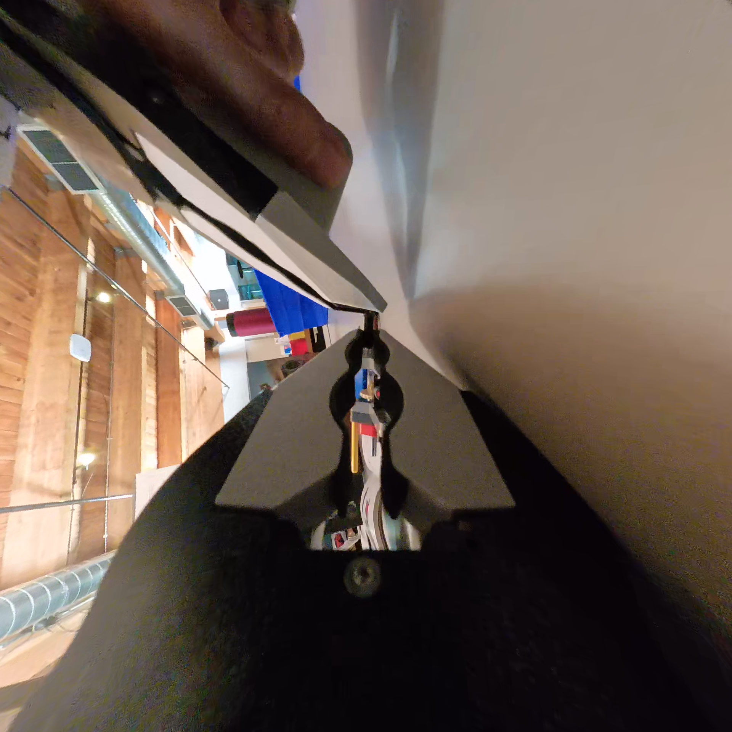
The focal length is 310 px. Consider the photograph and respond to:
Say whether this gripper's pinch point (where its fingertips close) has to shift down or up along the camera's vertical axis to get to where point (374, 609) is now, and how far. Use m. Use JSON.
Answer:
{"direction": "down", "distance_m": 0.051}

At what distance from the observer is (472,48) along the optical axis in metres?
0.077

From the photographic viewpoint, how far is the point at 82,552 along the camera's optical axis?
10.808 feet

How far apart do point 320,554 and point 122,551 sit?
0.037 metres

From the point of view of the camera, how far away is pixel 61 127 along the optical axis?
115 mm

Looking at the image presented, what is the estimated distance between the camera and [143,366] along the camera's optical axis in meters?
4.421

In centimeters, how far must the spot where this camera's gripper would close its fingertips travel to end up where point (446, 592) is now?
11.6

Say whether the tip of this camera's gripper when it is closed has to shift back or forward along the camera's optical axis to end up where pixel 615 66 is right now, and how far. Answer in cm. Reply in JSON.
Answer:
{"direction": "back", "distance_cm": 10.6}

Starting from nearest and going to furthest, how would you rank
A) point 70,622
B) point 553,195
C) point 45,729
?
point 45,729 < point 553,195 < point 70,622

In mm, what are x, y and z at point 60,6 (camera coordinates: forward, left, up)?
(83, 83, 97)

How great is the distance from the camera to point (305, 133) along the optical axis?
10.7 centimetres

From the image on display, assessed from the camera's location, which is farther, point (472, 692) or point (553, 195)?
point (553, 195)

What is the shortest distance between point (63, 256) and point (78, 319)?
80.3 cm

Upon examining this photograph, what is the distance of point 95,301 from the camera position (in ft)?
13.610

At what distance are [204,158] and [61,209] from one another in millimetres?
5241

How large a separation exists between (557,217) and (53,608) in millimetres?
3331

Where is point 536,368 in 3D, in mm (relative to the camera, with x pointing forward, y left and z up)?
(73, -41, -1)

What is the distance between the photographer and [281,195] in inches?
4.17

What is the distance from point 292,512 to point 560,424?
2.43 inches

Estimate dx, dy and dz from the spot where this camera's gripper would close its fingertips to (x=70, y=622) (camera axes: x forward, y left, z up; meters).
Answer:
(2.197, 2.262, -1.979)

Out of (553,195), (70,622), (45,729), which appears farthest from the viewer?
(70,622)

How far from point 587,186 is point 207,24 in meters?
0.113

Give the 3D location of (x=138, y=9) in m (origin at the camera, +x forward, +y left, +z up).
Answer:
(0.083, 0.061, 0.096)

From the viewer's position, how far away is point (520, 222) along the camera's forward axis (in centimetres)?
7.1

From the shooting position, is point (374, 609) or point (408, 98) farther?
point (408, 98)

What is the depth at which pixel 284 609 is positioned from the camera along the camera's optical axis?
46mm

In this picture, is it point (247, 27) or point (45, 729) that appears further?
point (247, 27)
